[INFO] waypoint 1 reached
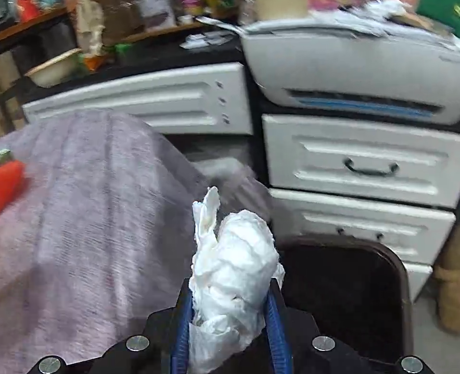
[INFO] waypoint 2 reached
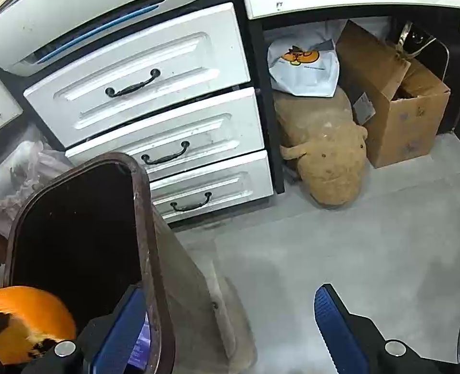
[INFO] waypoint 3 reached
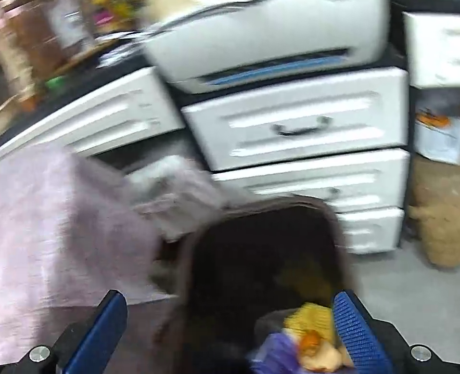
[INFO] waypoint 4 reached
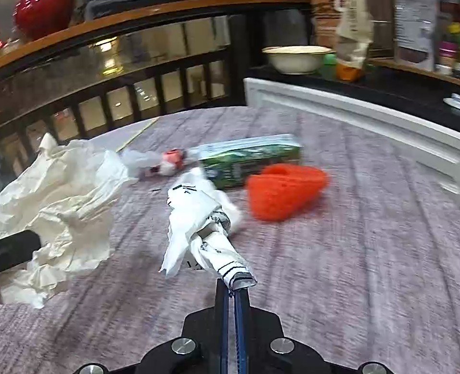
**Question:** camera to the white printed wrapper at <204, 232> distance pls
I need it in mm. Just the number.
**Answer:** 142

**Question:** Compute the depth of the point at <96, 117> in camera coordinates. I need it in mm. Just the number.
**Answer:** 1304

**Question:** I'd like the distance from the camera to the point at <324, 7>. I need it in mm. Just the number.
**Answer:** 842

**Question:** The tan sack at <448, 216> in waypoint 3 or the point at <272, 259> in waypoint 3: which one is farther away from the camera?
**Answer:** tan sack at <448, 216> in waypoint 3

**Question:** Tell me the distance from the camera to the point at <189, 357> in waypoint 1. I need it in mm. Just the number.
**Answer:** 89

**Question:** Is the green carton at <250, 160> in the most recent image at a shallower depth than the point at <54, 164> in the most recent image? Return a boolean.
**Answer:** false

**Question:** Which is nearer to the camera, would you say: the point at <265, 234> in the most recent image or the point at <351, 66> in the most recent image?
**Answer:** point at <265, 234> in the most recent image

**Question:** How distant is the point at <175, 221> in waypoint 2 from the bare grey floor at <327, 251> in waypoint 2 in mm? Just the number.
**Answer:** 470

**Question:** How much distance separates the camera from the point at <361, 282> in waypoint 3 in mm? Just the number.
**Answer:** 788

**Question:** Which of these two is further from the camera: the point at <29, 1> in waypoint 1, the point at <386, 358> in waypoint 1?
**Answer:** point at <29, 1> in waypoint 1

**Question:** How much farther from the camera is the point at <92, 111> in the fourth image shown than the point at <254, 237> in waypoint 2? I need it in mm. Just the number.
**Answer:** 440

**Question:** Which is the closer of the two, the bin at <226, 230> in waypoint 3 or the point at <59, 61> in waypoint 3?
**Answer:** bin at <226, 230> in waypoint 3

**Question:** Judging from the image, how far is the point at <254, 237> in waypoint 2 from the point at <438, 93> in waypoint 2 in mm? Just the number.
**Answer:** 702

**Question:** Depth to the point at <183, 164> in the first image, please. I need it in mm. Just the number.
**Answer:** 354

